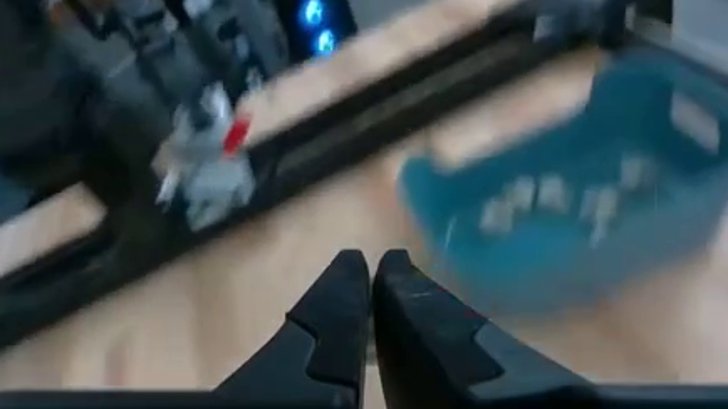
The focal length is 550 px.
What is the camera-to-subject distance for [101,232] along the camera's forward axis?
1.458 feet

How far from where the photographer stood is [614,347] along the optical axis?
271 millimetres

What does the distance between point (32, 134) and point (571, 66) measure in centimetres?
37.9

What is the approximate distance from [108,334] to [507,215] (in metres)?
0.294

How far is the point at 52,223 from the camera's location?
0.531 m

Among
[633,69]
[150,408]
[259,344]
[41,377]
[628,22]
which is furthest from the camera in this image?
[628,22]

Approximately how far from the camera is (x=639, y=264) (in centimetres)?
27.2

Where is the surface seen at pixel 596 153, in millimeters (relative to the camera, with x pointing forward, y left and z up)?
(344, -142, 32)

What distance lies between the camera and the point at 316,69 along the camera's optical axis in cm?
54.8

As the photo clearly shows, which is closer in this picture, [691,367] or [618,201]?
[691,367]

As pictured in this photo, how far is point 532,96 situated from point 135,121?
291 mm

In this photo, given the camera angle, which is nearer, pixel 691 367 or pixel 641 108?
pixel 691 367

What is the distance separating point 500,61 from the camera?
42.6 cm

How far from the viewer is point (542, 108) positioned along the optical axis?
0.407 metres

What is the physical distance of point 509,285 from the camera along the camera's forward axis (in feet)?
0.839

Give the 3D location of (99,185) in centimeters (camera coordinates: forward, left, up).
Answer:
(37.4, 18.6, 1.4)

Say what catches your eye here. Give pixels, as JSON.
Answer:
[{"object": "teal bin", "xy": [582, 232]}]

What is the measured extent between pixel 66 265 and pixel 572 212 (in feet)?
1.274
